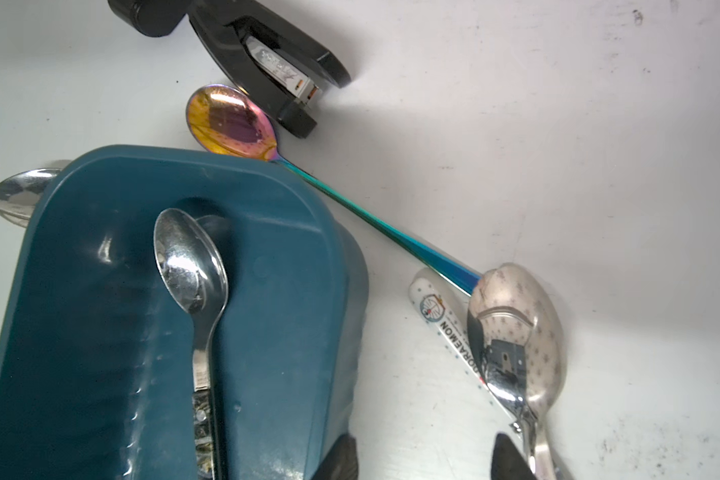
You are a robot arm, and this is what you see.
1. Give the end-effector-frame move to the rainbow spoon seen at (231,121), all three parts.
(A) right by 109 mm; down by 66 mm; forward by 151 mm (B) left by 109 mm; up by 66 mm; forward by 151 mm (C) right by 109 mm; up by 66 mm; forward by 151 mm (D) left by 109 mm; down by 66 mm; forward by 151 mm
B
2. How far to the left or right of where the gripper is pointing is the patterned-handle spoon seen at (195,283)?
(A) right by 126 mm (B) left by 126 mm
B
3. how far away is the white handle marked DORAEMON from the camera in this shot
(A) 183 mm (B) 73 mm (C) 116 mm
A
4. To center the gripper on the white handle marked DORAEMON, go left or right?
(A) right (B) left
A
